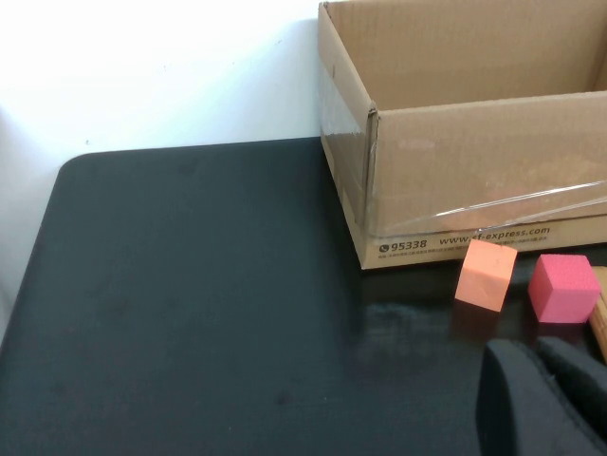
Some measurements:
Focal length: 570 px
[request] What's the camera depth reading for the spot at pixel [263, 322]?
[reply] About 432 millimeters
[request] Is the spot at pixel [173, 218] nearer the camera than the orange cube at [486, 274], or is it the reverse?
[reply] The orange cube at [486, 274]
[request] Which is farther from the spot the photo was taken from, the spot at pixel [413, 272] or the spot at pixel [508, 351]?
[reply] The spot at pixel [413, 272]
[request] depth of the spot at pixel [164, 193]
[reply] About 559 millimeters
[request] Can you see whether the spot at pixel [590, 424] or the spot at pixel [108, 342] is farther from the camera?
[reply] The spot at pixel [108, 342]
